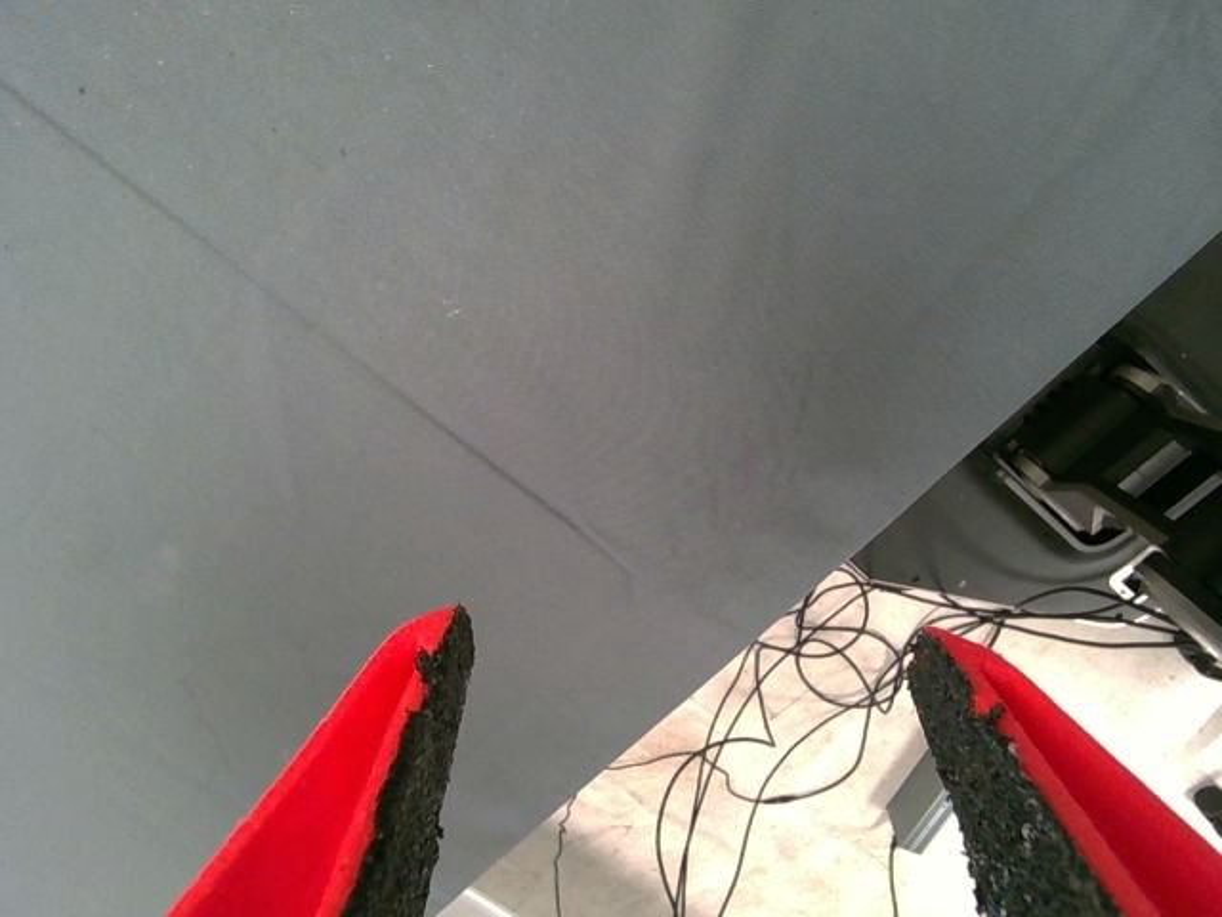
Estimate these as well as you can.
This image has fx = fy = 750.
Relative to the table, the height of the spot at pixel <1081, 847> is 0.227 meters.
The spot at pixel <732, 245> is 0.000 meters above the table.
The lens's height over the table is 0.276 meters.
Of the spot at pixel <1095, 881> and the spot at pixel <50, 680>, the spot at pixel <1095, 881> is higher.
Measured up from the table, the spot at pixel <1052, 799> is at 0.223 meters.
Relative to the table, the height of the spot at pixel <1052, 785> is 0.221 meters.
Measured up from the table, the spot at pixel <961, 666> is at 0.205 meters.
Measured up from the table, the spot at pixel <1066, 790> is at 0.222 meters.
